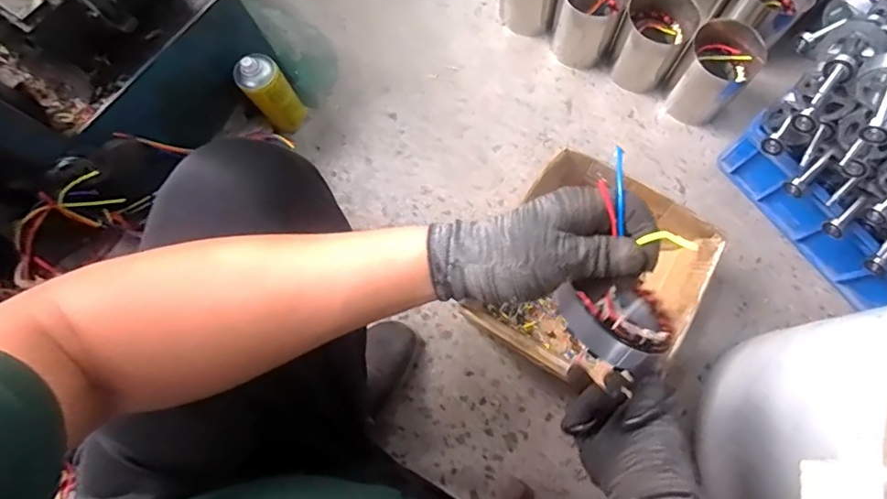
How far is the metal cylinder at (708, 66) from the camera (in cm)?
92.2
